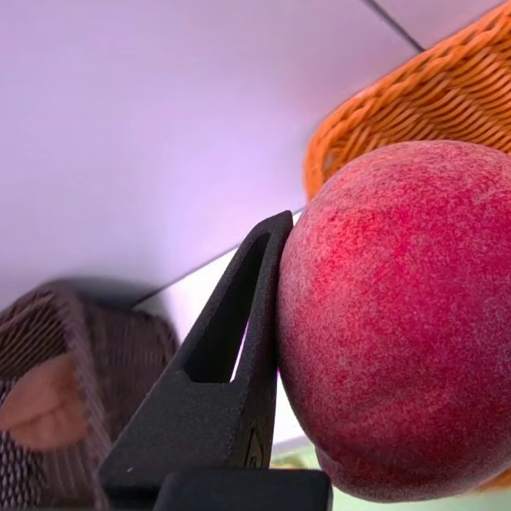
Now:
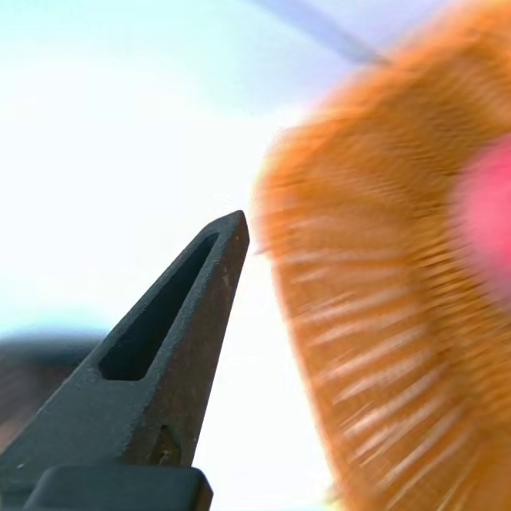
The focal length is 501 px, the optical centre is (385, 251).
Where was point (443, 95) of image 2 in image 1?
[475, 82]
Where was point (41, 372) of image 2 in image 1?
[98, 309]
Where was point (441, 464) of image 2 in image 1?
hidden
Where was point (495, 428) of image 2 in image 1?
hidden
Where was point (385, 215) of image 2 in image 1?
hidden
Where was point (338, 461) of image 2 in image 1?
hidden
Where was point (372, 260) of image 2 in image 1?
hidden
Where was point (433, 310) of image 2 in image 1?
hidden
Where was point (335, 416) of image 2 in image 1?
hidden
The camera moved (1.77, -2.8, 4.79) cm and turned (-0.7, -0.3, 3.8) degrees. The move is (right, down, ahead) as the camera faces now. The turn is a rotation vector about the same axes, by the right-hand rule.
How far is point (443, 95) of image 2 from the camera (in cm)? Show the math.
Same point in image 1: (475, 82)
Lens distortion: small
With the camera's turn undone = (475, 82) rotated by (0.7, 0.3, -3.8) degrees = (466, 69)
Disparity in y = 69 - 95 = -26 px
Pixels from centre = 69 - 251 = -182 px
Depth = (focal length · move down - pixels from centre · move ahead) / disparity = (501 · (-2.8) - (-182) · 4.79) / (-26) = (-1402.8 - (-871.78)) / (-26) = -531.02 / (-26) = 20.4 cm
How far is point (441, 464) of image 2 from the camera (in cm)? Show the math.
Same point in image 1: hidden, so can't triangulate
Estimated depth ≈ 21.8 cm
